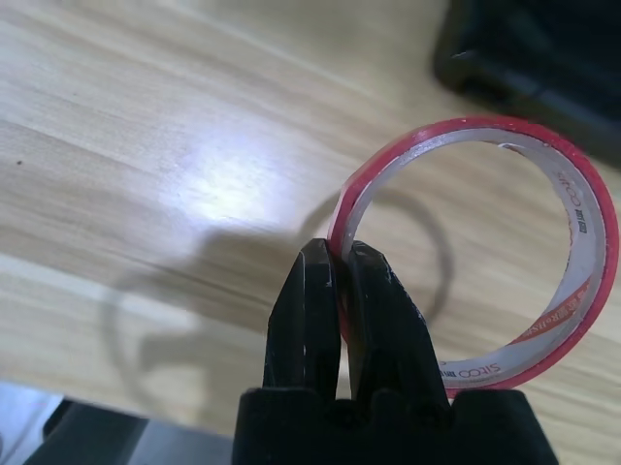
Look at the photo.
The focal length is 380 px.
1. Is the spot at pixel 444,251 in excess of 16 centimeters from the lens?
yes
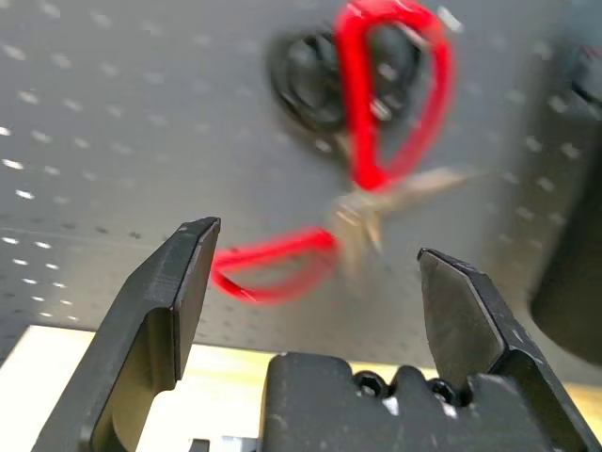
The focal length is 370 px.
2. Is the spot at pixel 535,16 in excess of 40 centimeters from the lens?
no
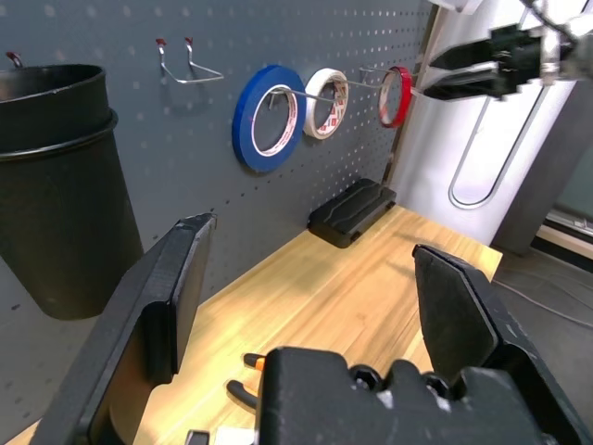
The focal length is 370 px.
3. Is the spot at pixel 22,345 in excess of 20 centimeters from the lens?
yes
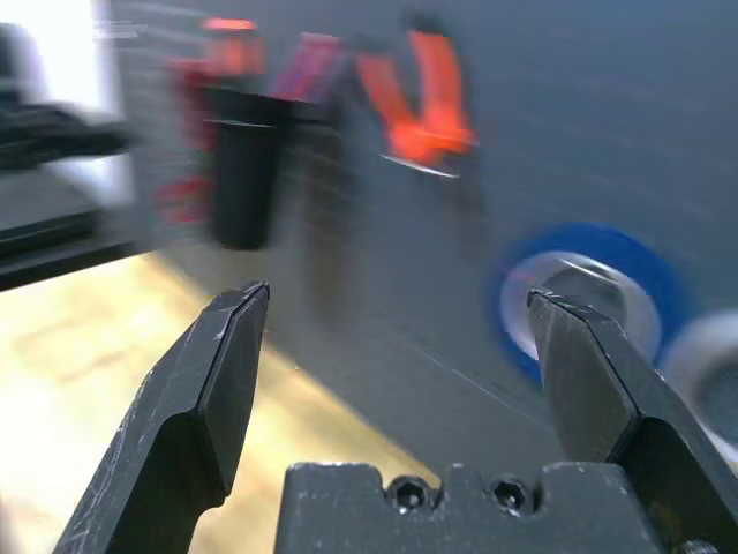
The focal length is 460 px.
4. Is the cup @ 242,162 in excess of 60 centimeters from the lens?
no
